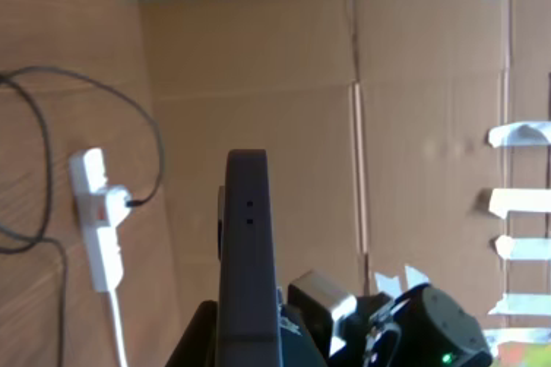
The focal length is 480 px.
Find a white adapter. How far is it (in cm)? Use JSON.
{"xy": [101, 199], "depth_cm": 64.4}
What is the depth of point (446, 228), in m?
1.05
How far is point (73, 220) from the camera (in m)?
0.64
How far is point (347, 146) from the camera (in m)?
1.03
